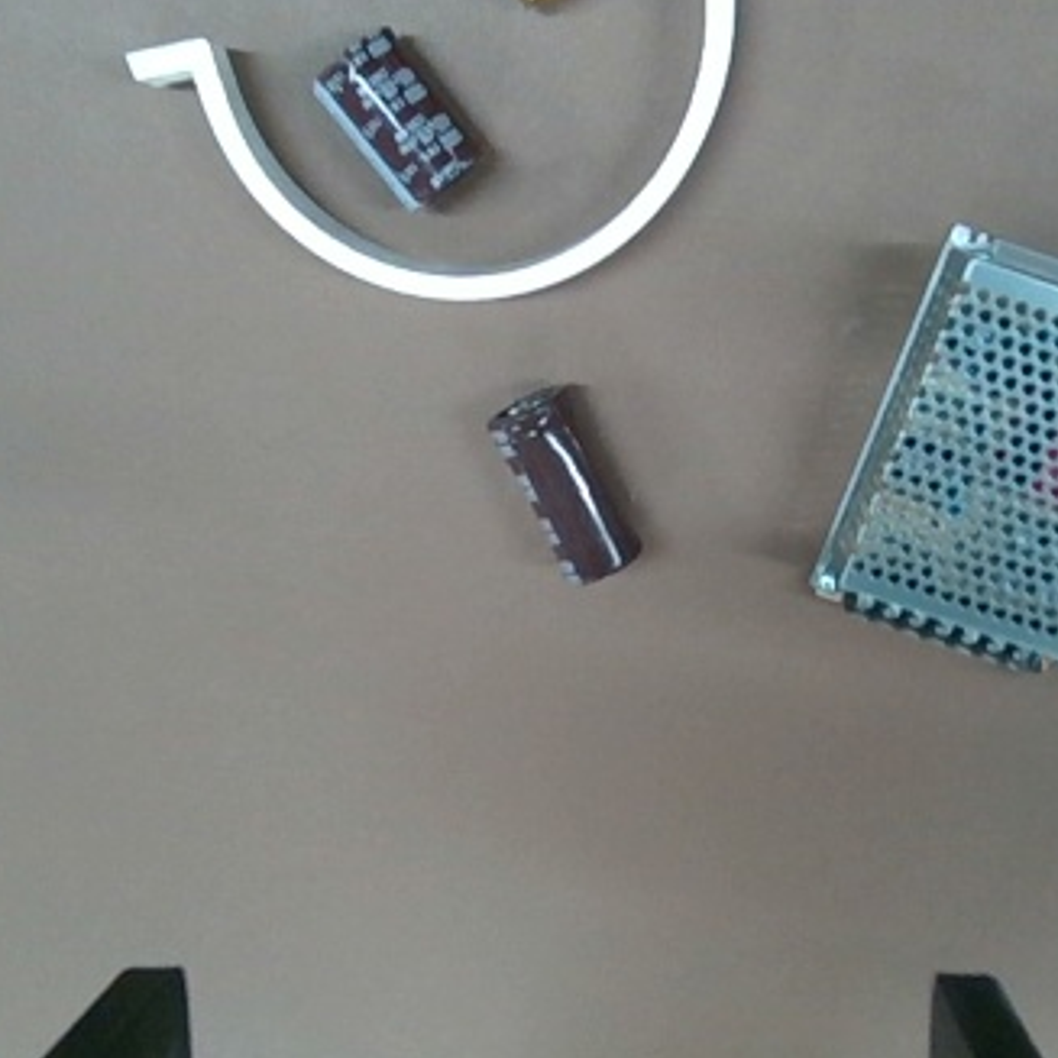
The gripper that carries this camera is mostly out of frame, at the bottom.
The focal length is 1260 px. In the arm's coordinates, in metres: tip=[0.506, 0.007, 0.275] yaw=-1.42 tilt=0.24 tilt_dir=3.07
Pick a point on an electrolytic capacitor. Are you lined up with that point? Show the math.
Electrolytic capacitor: at (564, 486)
Spot straight below the gripper: (650, 484)
Error right in the picture ≈ -0.027 m
Error up in the picture ≈ 0.006 m
Picture right, in the arm's axes = (cos(yaw), sin(yaw)) = (cos(-1.42), sin(-1.42)) = (0.150, -0.989)
Picture up, in the arm's axes = (-sin(yaw), cos(yaw)) = (0.989, 0.150)
Move = error right × picture right + error up × picture up = -0.027 × (0.150, -0.989) + 0.006 × (0.989, 0.150) = (0.002, 0.028) m
Goal = tip + move = (0.506, 0.007) + (0.002, 0.028) = (0.508, 0.035) m
Distance to move = √(0.002² + 0.028²) = 0.028 m
Lined up (within 0.02 m)? 0.028 ≥ 0.02, so no
